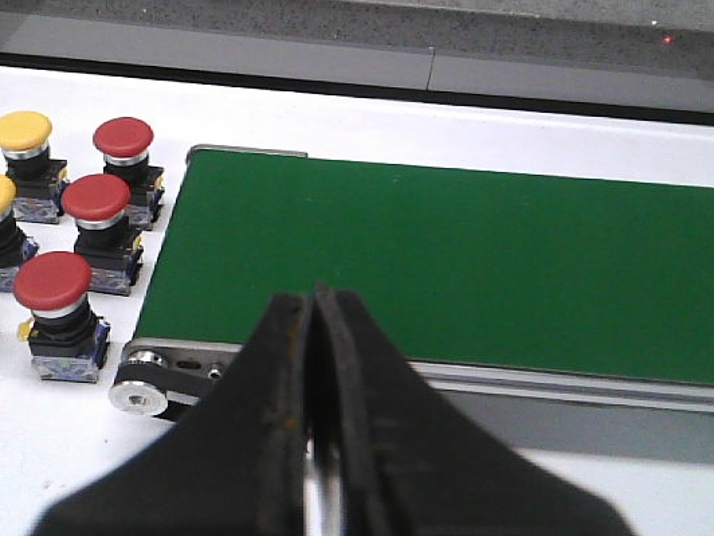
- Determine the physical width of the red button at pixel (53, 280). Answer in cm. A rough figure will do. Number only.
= 4
